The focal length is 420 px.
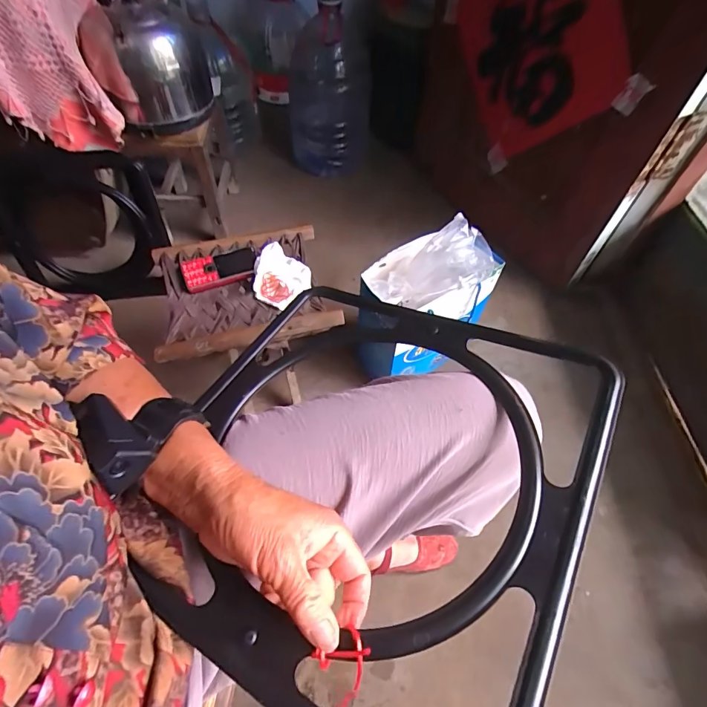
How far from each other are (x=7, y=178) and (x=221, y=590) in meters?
1.062

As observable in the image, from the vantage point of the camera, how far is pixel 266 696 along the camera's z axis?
0.773ft

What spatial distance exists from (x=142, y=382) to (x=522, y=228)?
1063mm

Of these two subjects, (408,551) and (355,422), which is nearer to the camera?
(355,422)

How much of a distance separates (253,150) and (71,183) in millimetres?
580

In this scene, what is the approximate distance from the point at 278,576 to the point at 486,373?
0.741 ft

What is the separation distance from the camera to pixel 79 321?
325mm

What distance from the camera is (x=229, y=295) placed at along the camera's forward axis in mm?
677

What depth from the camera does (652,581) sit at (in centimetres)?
70.8

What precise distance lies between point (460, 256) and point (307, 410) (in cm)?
46.5

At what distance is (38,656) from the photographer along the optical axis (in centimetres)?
18.9

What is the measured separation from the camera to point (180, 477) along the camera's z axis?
29.0 centimetres

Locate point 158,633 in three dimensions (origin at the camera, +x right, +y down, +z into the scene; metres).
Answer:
(-0.121, 0.173, 0.258)

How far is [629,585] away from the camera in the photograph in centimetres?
70.4

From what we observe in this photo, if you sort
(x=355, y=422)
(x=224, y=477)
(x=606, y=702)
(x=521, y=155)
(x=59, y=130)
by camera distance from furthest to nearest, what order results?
1. (x=521, y=155)
2. (x=59, y=130)
3. (x=606, y=702)
4. (x=355, y=422)
5. (x=224, y=477)

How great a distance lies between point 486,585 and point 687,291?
2.951ft

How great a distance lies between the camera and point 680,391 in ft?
2.824

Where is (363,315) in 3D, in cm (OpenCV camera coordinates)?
(1.1, -4.1, 44.7)

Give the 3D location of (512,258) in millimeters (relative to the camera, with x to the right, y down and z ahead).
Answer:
(445, -268, 1165)

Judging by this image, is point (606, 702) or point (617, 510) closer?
point (606, 702)

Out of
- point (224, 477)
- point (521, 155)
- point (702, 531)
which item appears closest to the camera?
point (224, 477)

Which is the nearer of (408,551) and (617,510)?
(408,551)

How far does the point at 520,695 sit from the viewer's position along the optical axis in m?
0.229
